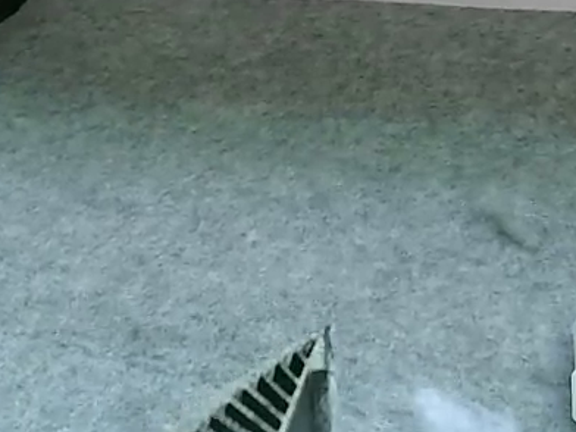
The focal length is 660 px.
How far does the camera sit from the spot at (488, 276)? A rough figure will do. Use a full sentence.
From the viewpoint of this photo, the spot at (488, 276) is 0.29 meters away.
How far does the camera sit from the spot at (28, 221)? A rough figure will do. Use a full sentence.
From the viewpoint of this photo, the spot at (28, 221) is 0.38 meters away.
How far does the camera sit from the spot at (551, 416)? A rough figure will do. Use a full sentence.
From the viewpoint of this photo, the spot at (551, 416) is 0.25 meters away.
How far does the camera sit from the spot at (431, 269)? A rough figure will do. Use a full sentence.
From the viewpoint of this photo, the spot at (431, 269) is 0.30 meters away.
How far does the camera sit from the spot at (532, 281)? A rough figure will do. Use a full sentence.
From the viewpoint of this photo, the spot at (532, 281) is 0.29 meters away.
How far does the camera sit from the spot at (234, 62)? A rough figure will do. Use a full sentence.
From the viewpoint of this photo, the spot at (234, 62) is 0.44 meters away.
